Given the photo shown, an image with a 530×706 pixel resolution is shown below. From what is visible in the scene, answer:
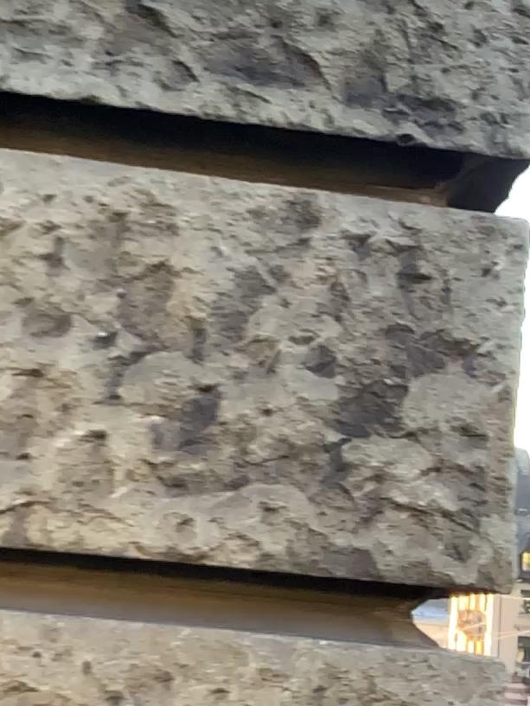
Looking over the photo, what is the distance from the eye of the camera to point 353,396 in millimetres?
1550

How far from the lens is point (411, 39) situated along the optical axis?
64.3 inches

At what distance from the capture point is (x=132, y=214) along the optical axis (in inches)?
61.7

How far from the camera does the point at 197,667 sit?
1.47 m

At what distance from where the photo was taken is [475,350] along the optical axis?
1.58 meters

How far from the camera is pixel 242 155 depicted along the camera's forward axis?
1655 millimetres

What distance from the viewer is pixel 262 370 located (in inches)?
61.1

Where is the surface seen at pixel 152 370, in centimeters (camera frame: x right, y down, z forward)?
(-12, 2, 154)

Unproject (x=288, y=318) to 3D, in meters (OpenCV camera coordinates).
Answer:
(0.03, -0.04, 1.56)

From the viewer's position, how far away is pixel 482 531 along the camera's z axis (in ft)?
5.08

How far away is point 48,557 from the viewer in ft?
5.16

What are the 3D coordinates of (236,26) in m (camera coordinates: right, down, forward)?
(-0.03, -0.39, 1.62)
